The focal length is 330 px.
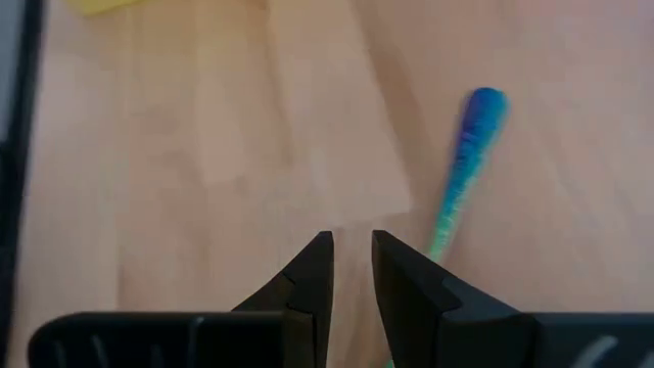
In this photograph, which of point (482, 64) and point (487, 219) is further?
point (482, 64)

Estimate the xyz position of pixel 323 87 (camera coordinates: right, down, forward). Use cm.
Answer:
(-0.1, -4.8, 16.2)

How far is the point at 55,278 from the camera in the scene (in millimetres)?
157

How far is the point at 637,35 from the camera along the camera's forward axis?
0.14 metres

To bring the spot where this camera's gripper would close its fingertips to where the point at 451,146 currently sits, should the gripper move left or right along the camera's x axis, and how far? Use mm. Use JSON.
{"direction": "right", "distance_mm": 43}

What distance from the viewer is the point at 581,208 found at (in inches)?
4.84

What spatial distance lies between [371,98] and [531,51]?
7.4 centimetres

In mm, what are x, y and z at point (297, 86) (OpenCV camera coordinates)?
(-13, -49, 165)

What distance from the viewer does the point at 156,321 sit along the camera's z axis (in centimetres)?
3.4

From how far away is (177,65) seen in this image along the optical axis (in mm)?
185

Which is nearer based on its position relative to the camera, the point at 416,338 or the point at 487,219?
the point at 416,338

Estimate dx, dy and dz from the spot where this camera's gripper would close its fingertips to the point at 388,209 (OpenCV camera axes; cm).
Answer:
(1.6, -0.9, 2.8)

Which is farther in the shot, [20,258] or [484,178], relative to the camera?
[20,258]

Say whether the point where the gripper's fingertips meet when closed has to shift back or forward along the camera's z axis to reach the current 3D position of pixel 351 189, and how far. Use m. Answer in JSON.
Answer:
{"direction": "forward", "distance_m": 0.033}

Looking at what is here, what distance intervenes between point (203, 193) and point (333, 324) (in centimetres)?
8.4

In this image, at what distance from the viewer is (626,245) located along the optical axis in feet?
0.38

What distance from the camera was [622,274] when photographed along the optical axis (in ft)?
0.37

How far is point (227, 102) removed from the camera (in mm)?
170

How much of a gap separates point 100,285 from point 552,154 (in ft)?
0.67

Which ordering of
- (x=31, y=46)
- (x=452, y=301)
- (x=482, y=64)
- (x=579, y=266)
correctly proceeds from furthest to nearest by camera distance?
(x=31, y=46) → (x=482, y=64) → (x=579, y=266) → (x=452, y=301)

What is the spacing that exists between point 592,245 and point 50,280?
233 mm

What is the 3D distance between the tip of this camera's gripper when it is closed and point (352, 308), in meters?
0.03

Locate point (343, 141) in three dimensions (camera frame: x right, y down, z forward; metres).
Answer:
(0.009, -0.020, 0.150)

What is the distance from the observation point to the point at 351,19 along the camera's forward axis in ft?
0.56

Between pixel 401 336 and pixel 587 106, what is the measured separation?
125 millimetres

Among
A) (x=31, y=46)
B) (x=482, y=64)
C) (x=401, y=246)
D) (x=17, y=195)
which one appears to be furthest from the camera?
(x=31, y=46)

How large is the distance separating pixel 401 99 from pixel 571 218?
0.271 ft
